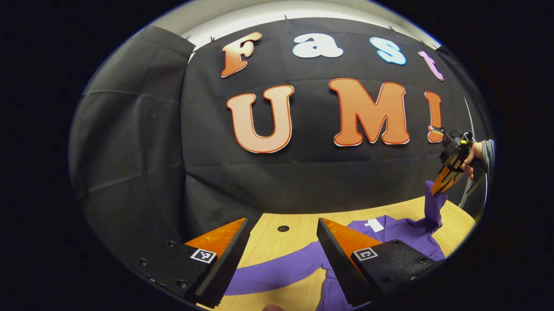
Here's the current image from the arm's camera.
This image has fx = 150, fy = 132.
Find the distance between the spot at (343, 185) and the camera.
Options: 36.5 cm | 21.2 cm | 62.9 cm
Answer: 62.9 cm
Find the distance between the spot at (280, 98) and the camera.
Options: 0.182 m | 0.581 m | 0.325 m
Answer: 0.581 m
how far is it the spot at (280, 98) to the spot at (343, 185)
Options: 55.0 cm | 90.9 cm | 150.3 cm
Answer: 55.0 cm
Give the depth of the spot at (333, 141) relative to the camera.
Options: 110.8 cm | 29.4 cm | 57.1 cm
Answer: 57.1 cm
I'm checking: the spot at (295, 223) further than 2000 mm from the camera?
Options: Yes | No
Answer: No
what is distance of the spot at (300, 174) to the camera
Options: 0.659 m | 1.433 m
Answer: 0.659 m
